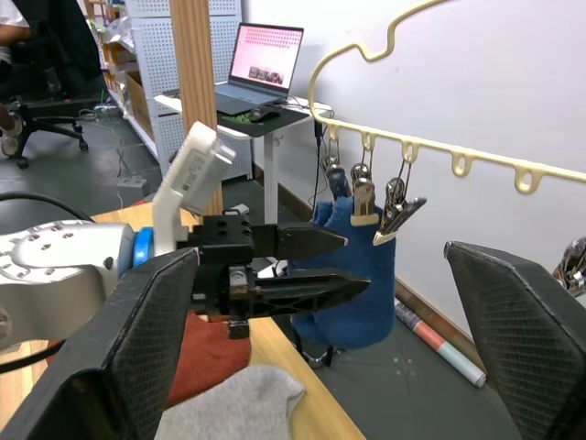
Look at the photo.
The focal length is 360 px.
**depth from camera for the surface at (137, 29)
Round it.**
It's 1.38 metres away.

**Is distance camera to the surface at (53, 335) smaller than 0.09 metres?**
No

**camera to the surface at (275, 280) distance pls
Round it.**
It's about 0.20 metres away.

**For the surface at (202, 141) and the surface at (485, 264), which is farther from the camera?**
The more distant is the surface at (202, 141).

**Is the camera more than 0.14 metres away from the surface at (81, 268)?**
Yes

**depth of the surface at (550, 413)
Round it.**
Estimated at 0.06 metres.

